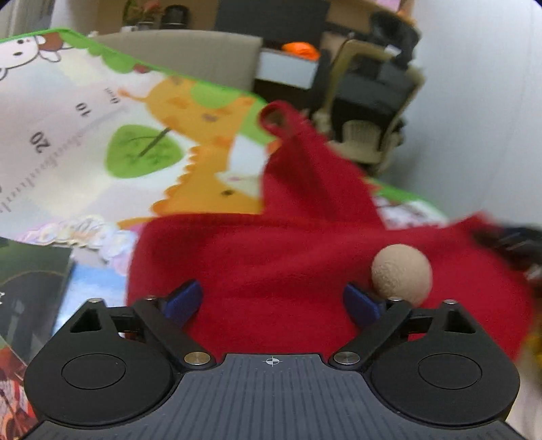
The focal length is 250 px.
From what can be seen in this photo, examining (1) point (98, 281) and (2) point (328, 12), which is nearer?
(1) point (98, 281)

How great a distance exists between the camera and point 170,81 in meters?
0.510

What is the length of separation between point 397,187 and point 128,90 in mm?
1416

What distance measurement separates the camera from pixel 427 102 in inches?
42.74

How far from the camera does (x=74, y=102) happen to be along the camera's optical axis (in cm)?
28.2

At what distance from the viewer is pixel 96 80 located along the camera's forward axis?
34.1 cm

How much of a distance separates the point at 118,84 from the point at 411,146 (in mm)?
1416

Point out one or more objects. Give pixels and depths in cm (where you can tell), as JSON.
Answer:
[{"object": "tan pompom", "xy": [401, 279], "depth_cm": 12.5}, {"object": "red fleece garment", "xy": [271, 257]}]

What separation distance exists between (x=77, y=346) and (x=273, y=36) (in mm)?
1710

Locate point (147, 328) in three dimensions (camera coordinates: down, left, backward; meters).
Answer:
(0.035, 0.042, -0.072)

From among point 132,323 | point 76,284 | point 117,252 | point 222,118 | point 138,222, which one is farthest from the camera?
point 222,118

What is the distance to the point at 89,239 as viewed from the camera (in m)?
0.204

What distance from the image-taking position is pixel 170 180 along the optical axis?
0.336 m

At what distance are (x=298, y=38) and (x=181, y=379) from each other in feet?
5.681

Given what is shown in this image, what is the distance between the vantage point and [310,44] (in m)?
1.304

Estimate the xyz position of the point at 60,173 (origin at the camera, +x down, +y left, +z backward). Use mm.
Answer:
(-68, 286, -250)

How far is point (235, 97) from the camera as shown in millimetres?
616

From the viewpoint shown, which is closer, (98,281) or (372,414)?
(372,414)
